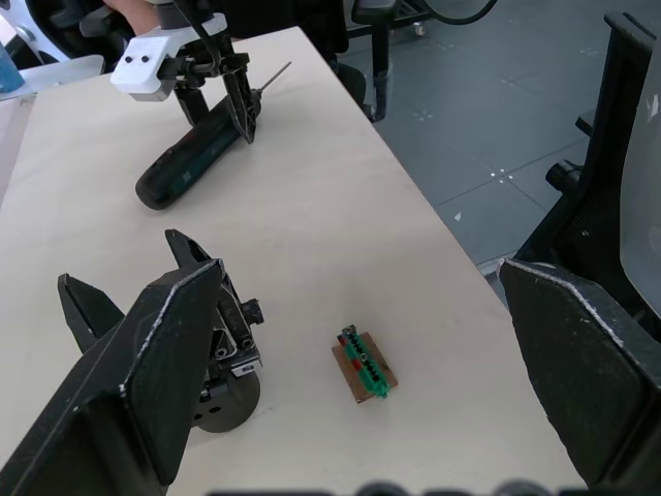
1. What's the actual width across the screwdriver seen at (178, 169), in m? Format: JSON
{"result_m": 0.037}
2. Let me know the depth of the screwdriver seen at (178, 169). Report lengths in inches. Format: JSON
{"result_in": 14.8}
